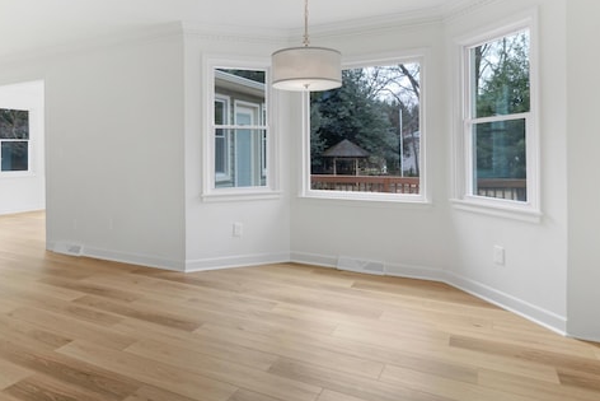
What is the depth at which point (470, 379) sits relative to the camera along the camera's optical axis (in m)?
2.45

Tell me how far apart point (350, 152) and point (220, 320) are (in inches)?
89.8

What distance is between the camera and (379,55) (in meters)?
4.29

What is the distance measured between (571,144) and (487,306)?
56.9 inches

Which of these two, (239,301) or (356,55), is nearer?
(239,301)

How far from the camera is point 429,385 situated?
238 cm

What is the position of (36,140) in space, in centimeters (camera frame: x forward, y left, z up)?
(898, 576, 130)

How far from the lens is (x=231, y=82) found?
15.1 ft

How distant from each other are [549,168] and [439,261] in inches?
58.4

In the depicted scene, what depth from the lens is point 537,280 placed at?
3294mm

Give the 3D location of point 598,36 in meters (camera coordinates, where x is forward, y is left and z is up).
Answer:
(2.82, -1.94, 1.07)

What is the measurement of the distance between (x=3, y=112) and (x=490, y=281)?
927 cm

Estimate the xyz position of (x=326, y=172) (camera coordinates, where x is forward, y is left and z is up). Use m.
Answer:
(4.72, -0.28, 0.31)

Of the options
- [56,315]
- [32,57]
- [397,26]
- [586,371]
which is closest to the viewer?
[586,371]

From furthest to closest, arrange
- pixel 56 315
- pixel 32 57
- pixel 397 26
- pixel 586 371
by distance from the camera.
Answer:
pixel 32 57 > pixel 397 26 > pixel 56 315 > pixel 586 371

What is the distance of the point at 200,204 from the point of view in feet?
14.8

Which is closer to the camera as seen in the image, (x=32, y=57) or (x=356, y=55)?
(x=356, y=55)

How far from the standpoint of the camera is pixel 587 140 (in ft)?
9.52

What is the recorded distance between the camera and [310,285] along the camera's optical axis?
161 inches

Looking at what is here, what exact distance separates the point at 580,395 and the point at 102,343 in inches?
109

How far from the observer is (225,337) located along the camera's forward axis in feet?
9.62

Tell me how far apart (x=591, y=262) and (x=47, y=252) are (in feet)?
18.4
